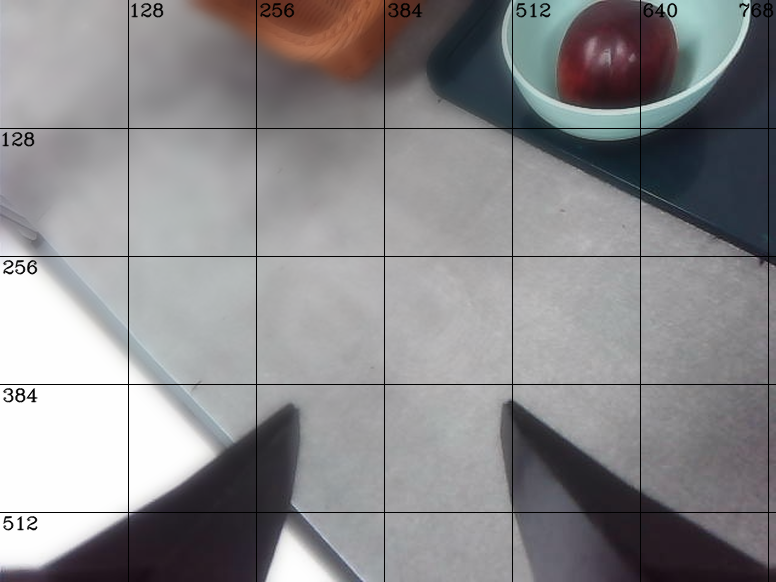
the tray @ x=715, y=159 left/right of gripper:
right
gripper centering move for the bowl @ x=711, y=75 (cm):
15 right and 7 up
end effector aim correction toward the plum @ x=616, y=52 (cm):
11 right and 8 up
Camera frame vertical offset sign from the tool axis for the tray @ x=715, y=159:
up
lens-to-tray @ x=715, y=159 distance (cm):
30
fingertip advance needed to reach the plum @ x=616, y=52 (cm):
20
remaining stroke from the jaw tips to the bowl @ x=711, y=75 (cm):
17
